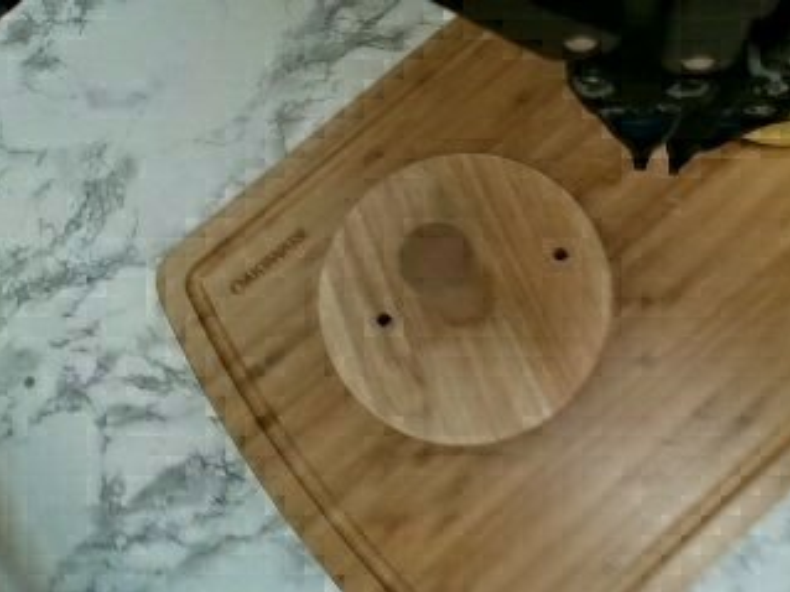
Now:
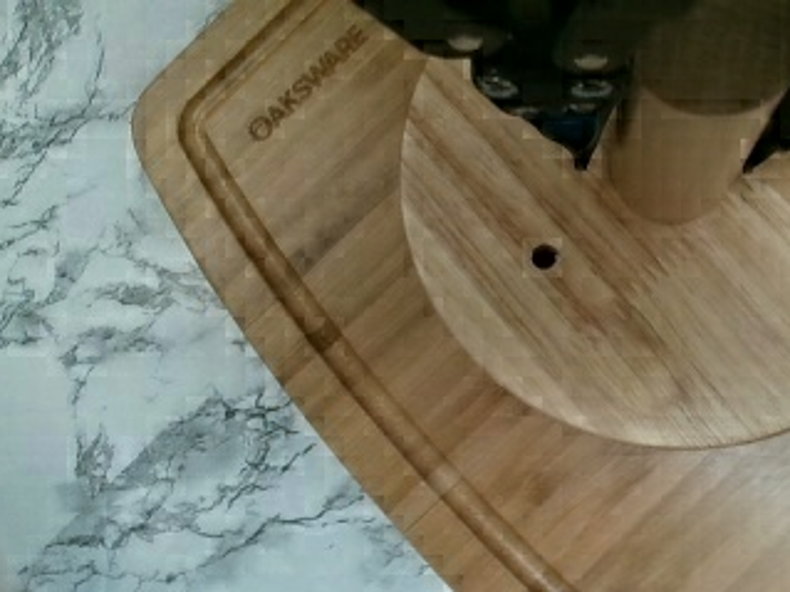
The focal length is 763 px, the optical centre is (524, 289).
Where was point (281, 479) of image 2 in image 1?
[234, 509]
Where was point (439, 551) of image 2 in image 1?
[331, 562]
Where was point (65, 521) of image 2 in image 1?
[91, 530]
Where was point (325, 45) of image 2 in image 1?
[282, 239]
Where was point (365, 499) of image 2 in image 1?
[287, 525]
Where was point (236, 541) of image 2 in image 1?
[203, 548]
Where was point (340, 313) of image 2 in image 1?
[277, 405]
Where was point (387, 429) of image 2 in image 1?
[302, 481]
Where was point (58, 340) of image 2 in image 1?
[94, 409]
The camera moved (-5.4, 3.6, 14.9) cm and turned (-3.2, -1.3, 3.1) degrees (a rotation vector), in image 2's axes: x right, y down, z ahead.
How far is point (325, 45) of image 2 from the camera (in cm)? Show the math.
Same point in image 1: (282, 239)
Lens distortion: small
Without the rotation = (282, 239) rotated by (3.2, 1.3, -3.1) degrees = (296, 209)
Parallax in y = 209 − 45 = 164 px
Pixels from centre = 209 − 289 = -80 px
Depth = (focal length × move down − pixels from centre × move ahead) / parallax = (763 × 3.6 − (-80) × 14.9) / 164 = (2746.8 − (-1192)) / 164 = 3938.8 / 164 = 24.0 cm
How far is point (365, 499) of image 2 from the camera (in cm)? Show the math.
Same point in image 1: (287, 525)
Lens distortion: small
Without the rotation = (287, 525) rotated by (3.2, 1.3, -3.1) degrees = (321, 489)
Parallax in x = 321 − 365 = -44 px
Pixels from centre = 321 − 524 = -203 px
Depth = (focal length × move right − pixels from centre × move ahead) / parallax = (763 × (-5.4) − (-203) × 14.9) / (-44) = (-4120.2 − (-3024.7)) / (-44) = -1095.5 / (-44) = 24.9 cm
